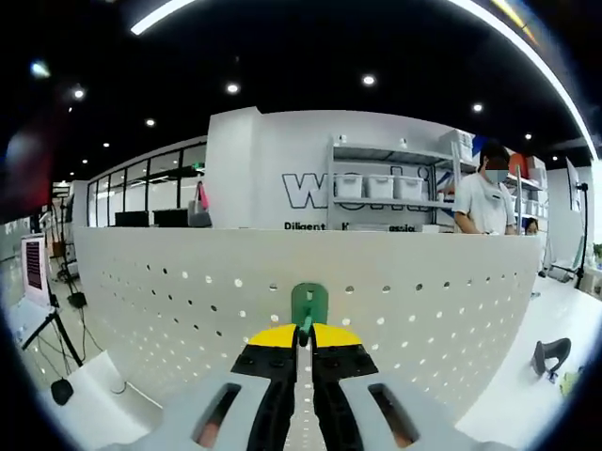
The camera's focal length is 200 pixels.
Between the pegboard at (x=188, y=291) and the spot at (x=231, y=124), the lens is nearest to the pegboard at (x=188, y=291).
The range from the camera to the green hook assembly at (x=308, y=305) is 13 centimetres.
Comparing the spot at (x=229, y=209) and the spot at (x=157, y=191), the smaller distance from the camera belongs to the spot at (x=229, y=209).
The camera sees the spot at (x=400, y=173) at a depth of 236 centimetres.
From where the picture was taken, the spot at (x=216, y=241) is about 13 centimetres away.
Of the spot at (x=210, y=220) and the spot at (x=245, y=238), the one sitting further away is the spot at (x=210, y=220).
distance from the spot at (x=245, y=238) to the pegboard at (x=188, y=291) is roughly 8 centimetres
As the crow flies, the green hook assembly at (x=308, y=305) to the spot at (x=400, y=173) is 271 centimetres.
